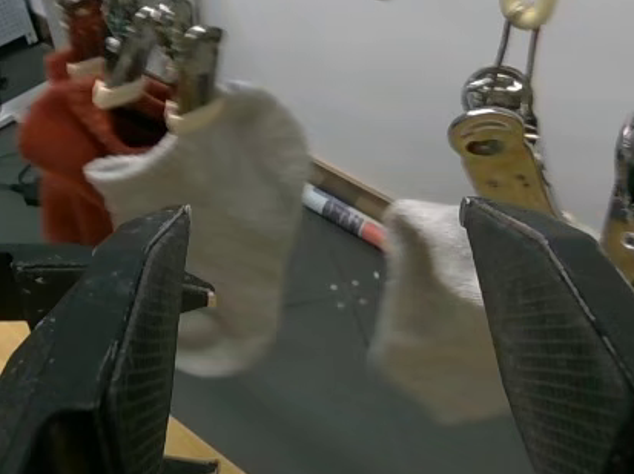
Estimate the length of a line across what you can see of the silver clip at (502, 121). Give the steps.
Real size ~ 2.6 cm
Opposite edges: (450, 128), (534, 118)
Apparent size = sqrt((534 - 450)**2 + (128 - 118)**2) = 85 px
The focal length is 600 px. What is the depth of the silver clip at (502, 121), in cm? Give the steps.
Depth = focal length * real size / apparent size = 600 * 2.6 / 85 = 18.4 cm
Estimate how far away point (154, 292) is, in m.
0.079
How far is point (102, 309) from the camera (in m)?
0.071
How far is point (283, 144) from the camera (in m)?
0.275
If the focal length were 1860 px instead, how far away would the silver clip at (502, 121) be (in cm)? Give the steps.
Depth = focal length * real size / apparent size = 1860 * 2.6 / 85 = 56.9 cm
